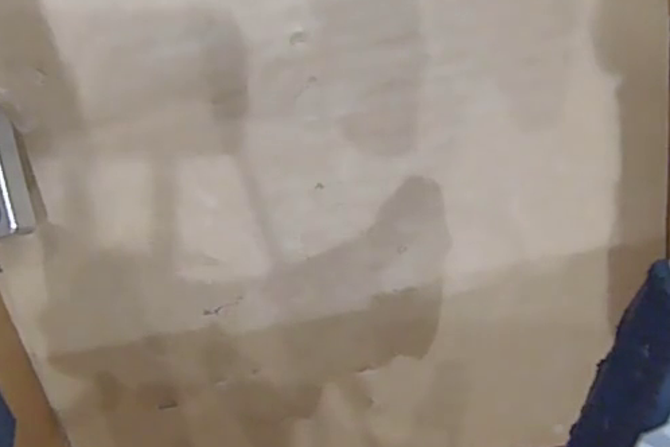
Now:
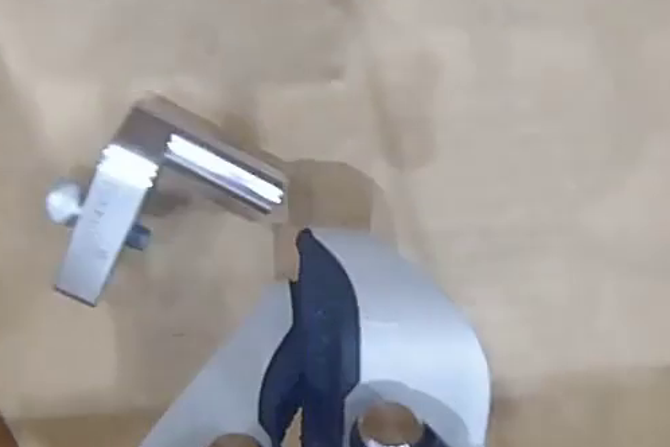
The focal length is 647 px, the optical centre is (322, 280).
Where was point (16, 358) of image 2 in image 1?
[47, 297]
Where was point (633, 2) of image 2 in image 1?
out of view
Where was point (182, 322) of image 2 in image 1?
[187, 249]
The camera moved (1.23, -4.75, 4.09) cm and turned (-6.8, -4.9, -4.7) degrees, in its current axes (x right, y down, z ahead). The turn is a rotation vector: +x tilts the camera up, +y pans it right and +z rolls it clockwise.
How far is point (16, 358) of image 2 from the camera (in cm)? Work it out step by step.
Same point in image 1: (47, 297)
Lens distortion: small
Corrected for the turn = (47, 297) rotated by (6.8, 4.9, 4.7) degrees = (111, 201)
Parallax in y = 201 - 358 = -157 px
Pixels from centre = 201 - 280 = -79 px
Depth = (focal length · move down - pixels from centre · move ahead) / parallax = (647 · (-4.75) - (-79) · 4.09) / (-157) = (-3073.25 - (-323.11)) / (-157) = -2750.14 / (-157) = 17.5 cm
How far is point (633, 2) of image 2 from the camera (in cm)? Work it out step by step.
Same point in image 1: out of view, so can't triangulate
Estimated depth ≈ 11.9 cm
